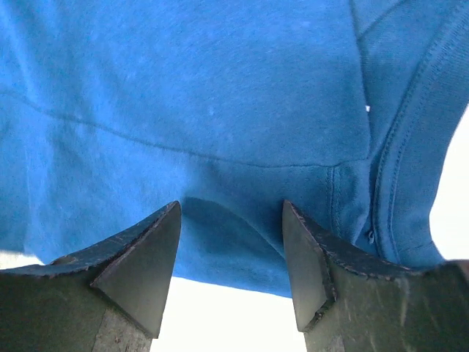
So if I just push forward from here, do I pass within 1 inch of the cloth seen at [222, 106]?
No
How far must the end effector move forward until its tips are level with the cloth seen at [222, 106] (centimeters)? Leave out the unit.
2.7
